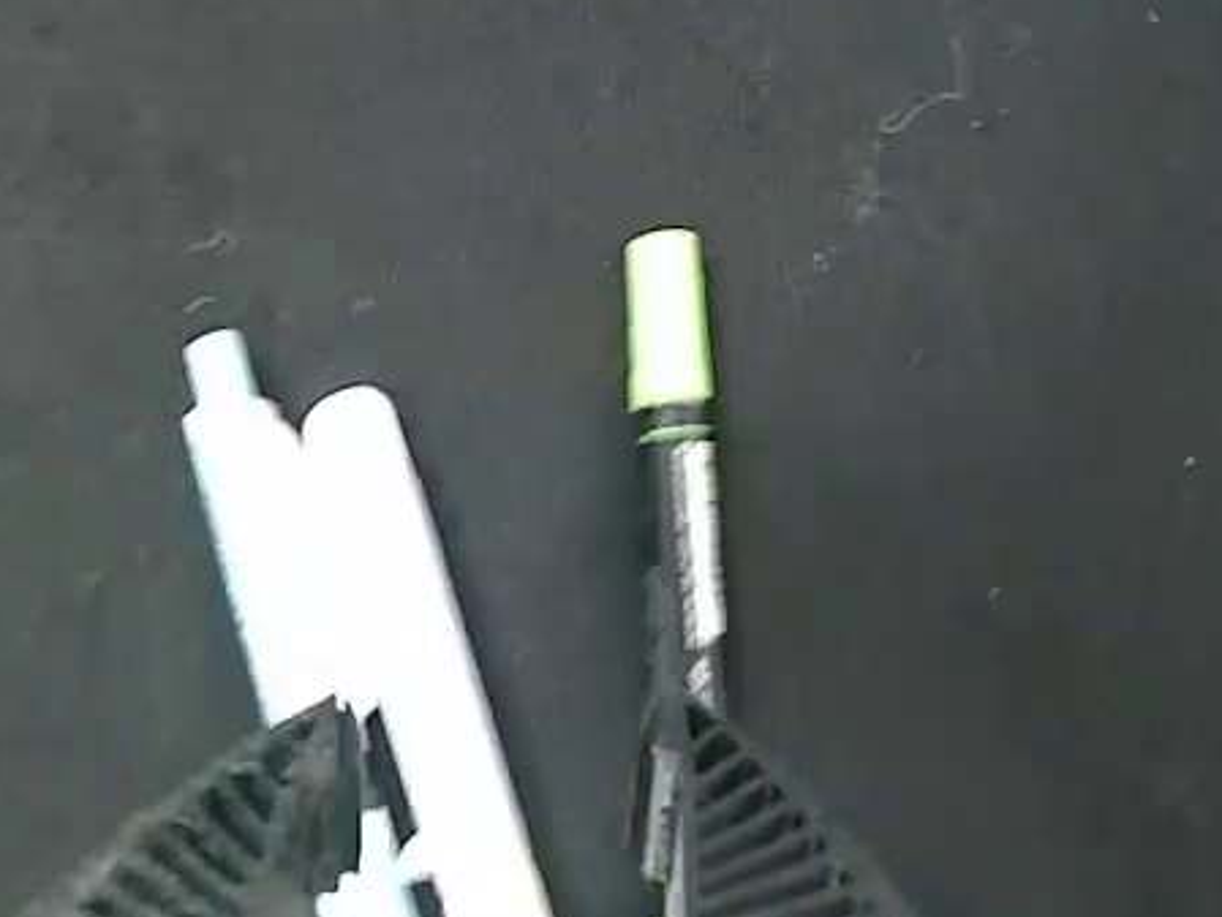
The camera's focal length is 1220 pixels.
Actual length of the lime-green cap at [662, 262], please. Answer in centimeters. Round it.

My estimate is 3 cm.

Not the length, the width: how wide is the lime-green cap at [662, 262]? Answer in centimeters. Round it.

Something like 1 cm.

